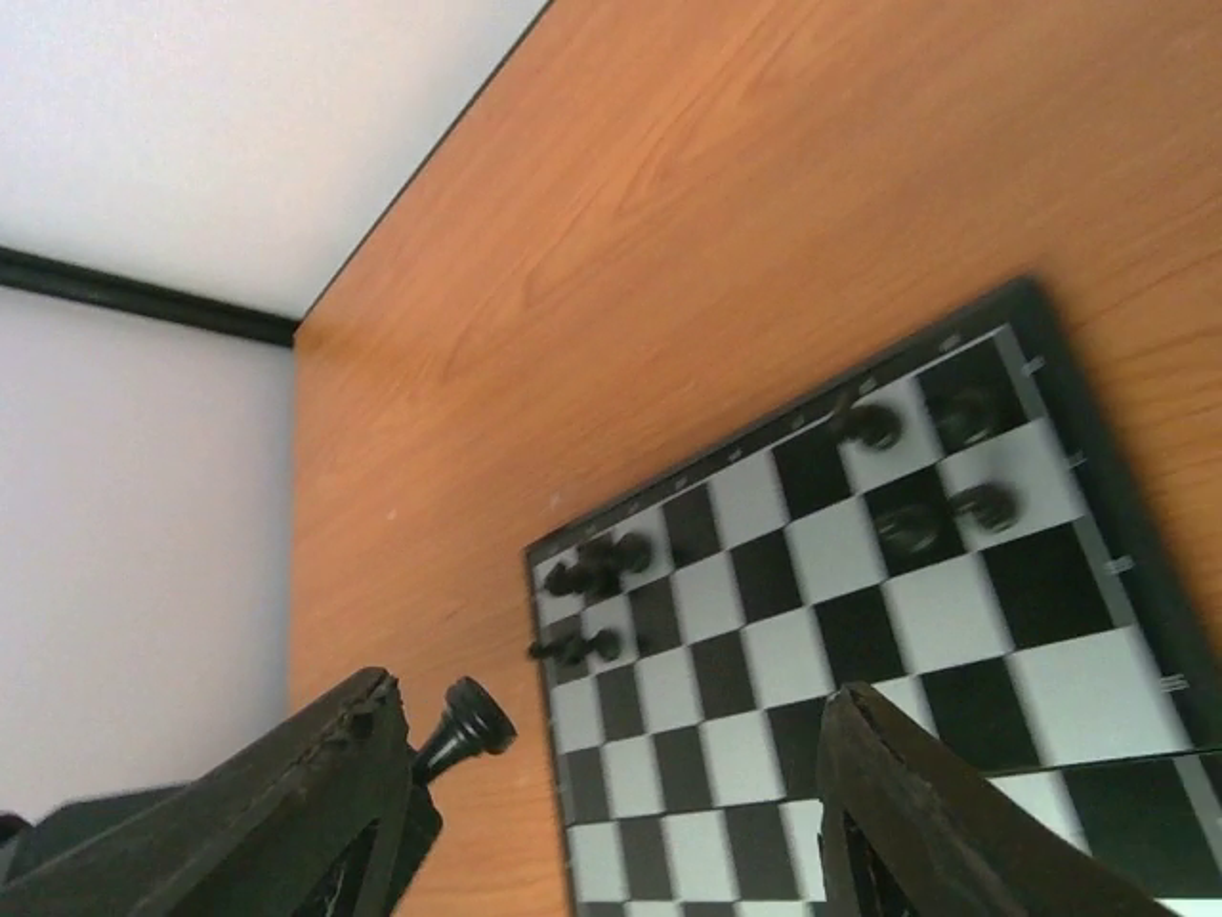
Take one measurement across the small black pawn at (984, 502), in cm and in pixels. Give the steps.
True span ≈ 1.8 cm
Edge pixels: (965, 491), (1015, 520)
Span in pixels = √((1015 - 965)² + (520 - 491)²) = 58 px
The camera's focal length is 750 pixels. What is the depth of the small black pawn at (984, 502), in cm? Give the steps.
Distance from the camera = focal length · true span / span in pixels = 750 · 1.8 / 58 = 23.3 cm
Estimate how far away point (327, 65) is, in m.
0.579
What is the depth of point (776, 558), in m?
0.287
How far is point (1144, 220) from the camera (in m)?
0.224
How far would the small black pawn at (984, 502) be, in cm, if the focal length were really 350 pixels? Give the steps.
Distance from the camera = focal length · true span / span in pixels = 350 · 1.8 / 58 = 10.9 cm
